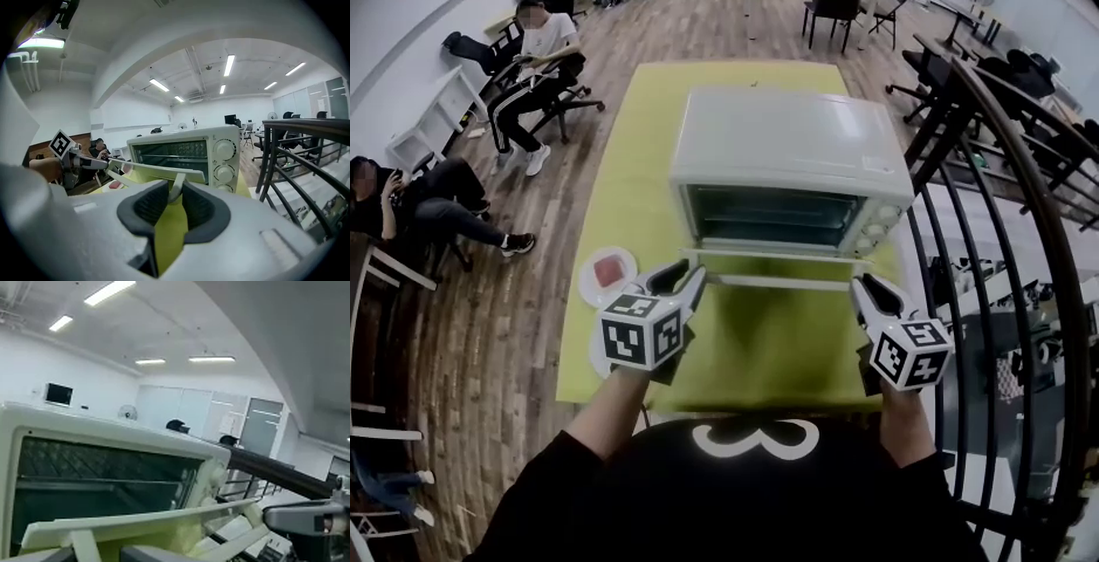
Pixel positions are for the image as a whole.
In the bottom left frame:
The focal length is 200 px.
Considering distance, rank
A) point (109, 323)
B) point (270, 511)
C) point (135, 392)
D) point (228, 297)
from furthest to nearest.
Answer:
point (135, 392) > point (109, 323) > point (228, 297) > point (270, 511)

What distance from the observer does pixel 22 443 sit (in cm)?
15.4

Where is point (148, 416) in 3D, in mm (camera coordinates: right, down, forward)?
(-855, -184, 6672)

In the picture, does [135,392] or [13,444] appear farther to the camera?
[135,392]

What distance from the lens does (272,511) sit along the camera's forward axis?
0.843 ft

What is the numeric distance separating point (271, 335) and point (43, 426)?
271.6 cm

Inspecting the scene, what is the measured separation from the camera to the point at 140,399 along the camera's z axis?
22.699 ft

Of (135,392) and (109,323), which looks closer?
(109,323)

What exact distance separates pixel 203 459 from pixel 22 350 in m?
6.237

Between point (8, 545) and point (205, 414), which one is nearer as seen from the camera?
point (8, 545)

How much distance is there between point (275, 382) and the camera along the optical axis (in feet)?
11.119

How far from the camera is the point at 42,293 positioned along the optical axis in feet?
12.463

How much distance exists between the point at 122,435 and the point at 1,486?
0.147 metres

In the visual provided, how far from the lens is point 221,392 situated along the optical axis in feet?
19.720

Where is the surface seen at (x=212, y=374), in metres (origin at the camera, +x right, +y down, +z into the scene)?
(1.118, -1.366, 6.244)

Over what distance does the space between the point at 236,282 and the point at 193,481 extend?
1.843 meters

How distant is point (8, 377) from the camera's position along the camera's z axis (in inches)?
167.92

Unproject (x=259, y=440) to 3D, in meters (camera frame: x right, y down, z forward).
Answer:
(2.143, 0.432, 5.325)

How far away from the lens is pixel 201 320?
15.361ft

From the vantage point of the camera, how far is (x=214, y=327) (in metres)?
4.829

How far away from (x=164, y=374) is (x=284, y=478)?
6.292 m

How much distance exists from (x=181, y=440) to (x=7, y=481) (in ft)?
0.806

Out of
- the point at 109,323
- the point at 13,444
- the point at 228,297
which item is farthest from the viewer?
the point at 109,323
